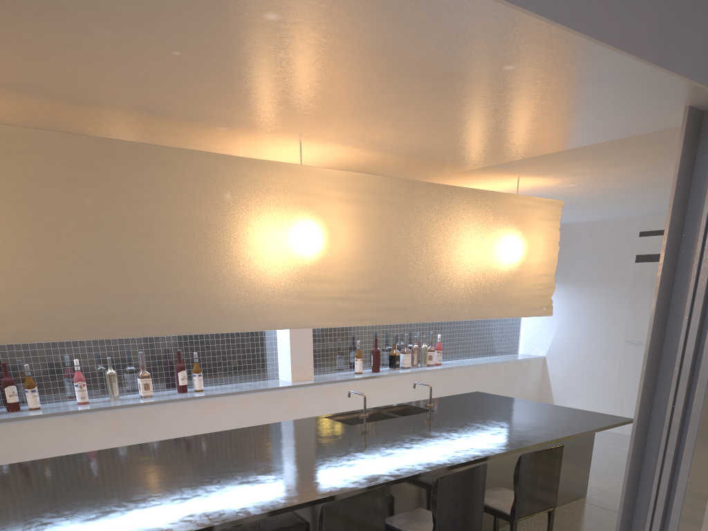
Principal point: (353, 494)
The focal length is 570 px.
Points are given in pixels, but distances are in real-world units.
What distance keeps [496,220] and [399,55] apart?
1.11 metres

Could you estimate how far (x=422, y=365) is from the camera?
3.34 m

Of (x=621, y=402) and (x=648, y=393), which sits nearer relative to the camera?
(x=648, y=393)

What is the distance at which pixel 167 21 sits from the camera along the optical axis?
0.83 metres

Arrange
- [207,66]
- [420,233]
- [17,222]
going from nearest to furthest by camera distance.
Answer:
[207,66] < [17,222] < [420,233]

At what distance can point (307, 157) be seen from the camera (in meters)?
1.71

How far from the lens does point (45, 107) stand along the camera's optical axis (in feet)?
4.01

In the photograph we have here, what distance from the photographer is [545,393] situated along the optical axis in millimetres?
3900

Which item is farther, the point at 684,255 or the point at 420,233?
the point at 420,233

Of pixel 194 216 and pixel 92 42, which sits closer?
pixel 92 42

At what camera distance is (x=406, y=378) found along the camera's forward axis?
317 centimetres

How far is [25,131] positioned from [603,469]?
8.60 feet

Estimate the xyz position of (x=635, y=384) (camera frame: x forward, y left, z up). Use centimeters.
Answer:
(339, -167, 66)

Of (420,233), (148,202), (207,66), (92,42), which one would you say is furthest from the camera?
(420,233)

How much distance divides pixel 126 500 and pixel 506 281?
153 centimetres

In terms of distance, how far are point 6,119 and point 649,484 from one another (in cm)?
182

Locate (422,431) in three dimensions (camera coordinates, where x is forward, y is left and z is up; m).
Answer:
(2.06, -0.25, 0.23)

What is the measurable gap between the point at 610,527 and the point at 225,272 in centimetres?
163

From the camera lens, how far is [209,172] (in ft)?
4.49

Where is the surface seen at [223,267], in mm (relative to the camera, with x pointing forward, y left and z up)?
(1452, 333, 578)

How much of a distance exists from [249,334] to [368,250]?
1.20m

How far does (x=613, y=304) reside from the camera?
134 inches

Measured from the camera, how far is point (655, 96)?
3.85 ft
